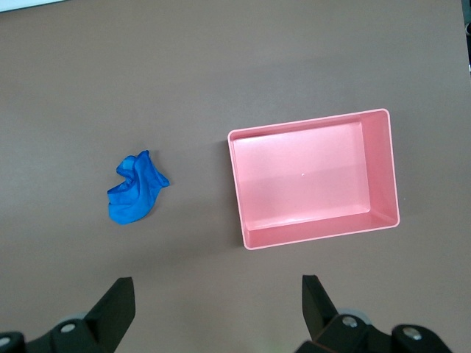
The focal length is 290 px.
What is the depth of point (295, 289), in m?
0.680
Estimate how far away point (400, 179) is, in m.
0.660
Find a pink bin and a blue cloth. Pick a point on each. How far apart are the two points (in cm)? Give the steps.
Pink bin: pixel (314, 179), depth ≈ 65.3 cm
Blue cloth: pixel (133, 198), depth ≈ 62.6 cm
Offset across the image ≈ 40.8 cm
Depth offset = 65.3 − 62.6 = 2.7 cm
Straight-line distance = √(offset across the image² + depth offset²) = √(40.8² + 2.7²) = 40.9 cm
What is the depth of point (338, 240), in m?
0.670
